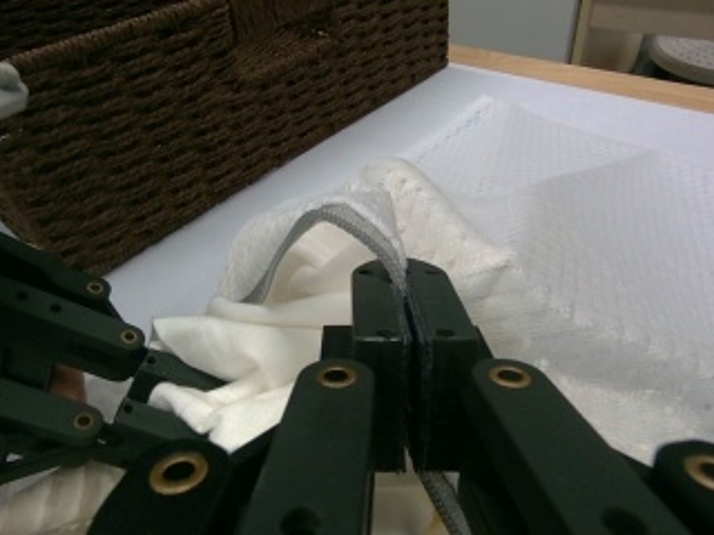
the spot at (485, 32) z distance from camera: 1.44 m
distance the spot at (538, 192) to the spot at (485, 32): 1.35 m
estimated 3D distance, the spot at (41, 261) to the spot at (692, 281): 0.27 m
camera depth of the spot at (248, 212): 0.31 m
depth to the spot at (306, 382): 0.07 m
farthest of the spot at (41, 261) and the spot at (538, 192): the spot at (538, 192)
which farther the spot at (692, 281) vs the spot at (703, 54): the spot at (703, 54)
